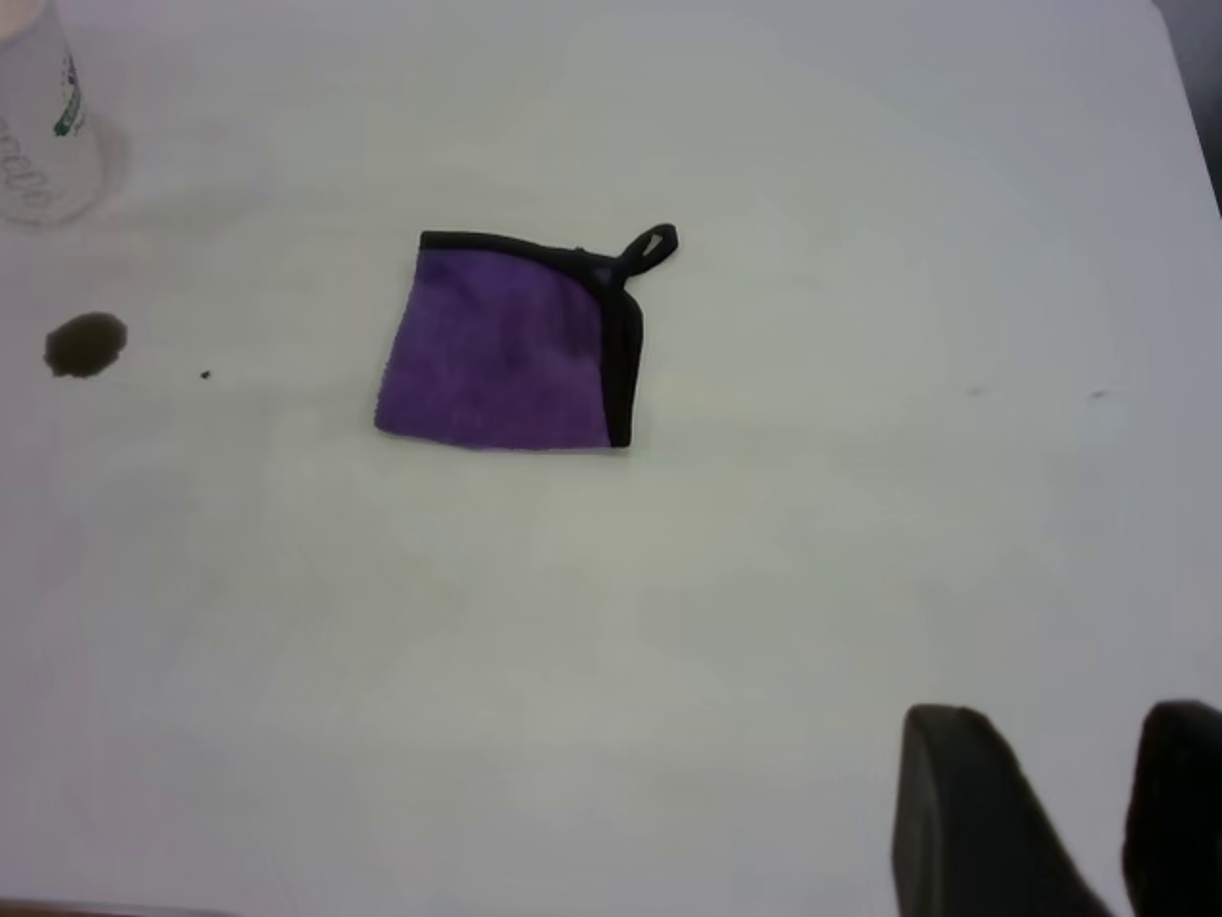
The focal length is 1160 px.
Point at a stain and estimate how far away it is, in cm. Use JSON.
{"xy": [86, 342], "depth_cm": 56.9}
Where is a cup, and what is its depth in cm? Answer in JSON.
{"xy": [52, 180], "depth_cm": 58.9}
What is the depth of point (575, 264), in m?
0.580
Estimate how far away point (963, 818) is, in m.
0.100
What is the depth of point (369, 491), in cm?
52.7
